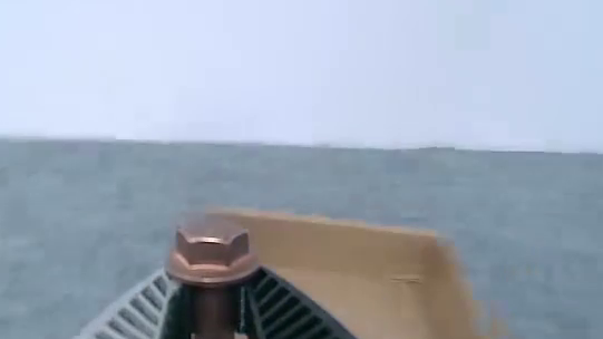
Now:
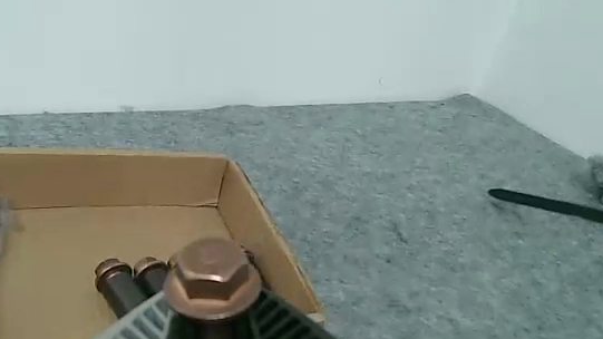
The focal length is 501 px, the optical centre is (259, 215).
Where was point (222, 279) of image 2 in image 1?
moved
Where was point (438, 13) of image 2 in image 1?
out of view
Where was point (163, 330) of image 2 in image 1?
on the gripper
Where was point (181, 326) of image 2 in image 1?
on the gripper
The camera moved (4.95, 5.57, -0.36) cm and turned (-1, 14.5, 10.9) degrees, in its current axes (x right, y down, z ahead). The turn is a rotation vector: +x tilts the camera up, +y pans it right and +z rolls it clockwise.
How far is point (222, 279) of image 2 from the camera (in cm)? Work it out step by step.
Same point in image 1: it moved, so can't triangulate
Depth ≈ 11.4 cm
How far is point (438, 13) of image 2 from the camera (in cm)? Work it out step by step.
Same point in image 1: out of view, so can't triangulate
Depth ≈ 67.7 cm
